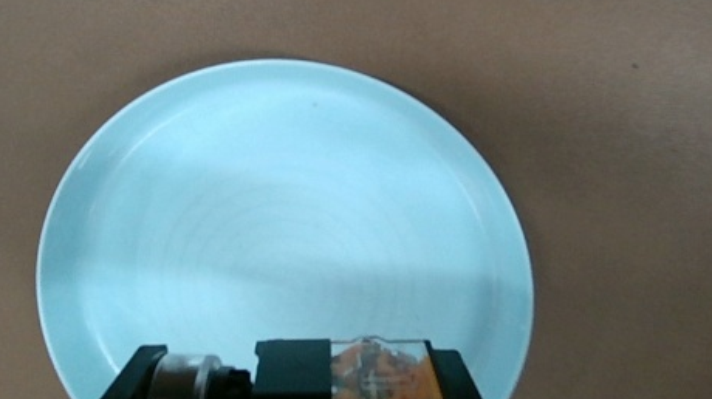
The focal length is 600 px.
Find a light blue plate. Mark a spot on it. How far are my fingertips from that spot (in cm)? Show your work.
Where the fingertips would meet: pixel (298, 392), depth ≈ 16.4 cm
Light blue plate: pixel (257, 201), depth ≈ 22.9 cm
Forward = object depth - fingertip depth = 22.9 - 16.4 = 6.5 cm
Right of the fingertips ≈ -2.0 cm
Down from the fingertips ≈ -4.9 cm
Distance = √(forward² + right² + down²) = √(6.5² + (-2.0)² + (-4.9)²) = 8.4 cm
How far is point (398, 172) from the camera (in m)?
0.22
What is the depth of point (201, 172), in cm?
22.7
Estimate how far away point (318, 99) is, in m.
0.21
